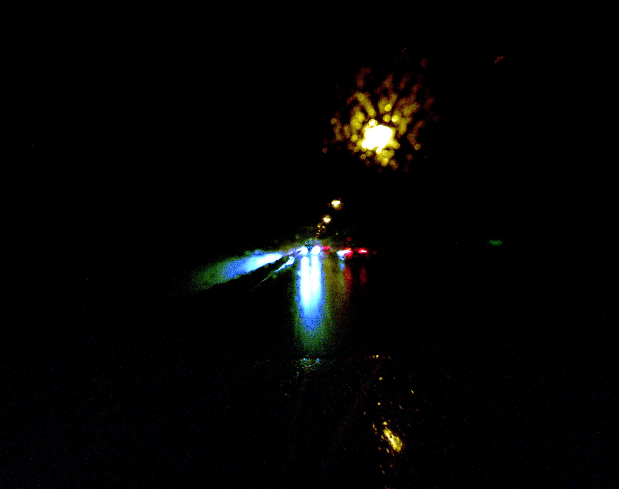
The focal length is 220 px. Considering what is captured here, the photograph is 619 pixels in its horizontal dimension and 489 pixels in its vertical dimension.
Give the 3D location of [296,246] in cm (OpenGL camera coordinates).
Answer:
(-316, 5, -4634)

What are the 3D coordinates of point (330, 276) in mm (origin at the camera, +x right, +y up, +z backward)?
(994, -1516, -11002)

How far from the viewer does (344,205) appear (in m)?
19.7

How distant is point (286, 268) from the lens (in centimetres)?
1581

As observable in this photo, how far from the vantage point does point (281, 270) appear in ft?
48.7

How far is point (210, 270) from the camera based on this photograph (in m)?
7.38

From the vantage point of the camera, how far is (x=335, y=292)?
24.9ft

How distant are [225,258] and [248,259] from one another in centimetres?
269

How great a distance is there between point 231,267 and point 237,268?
92 centimetres

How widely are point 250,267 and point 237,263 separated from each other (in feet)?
5.80

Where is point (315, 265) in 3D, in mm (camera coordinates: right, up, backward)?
(359, -1458, -16696)

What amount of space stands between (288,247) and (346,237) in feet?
51.4

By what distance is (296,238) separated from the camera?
156 feet

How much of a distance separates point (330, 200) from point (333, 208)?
11.7ft

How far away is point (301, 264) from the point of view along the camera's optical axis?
18.6 m

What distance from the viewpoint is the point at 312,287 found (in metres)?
8.51

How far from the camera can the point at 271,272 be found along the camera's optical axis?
12301 millimetres
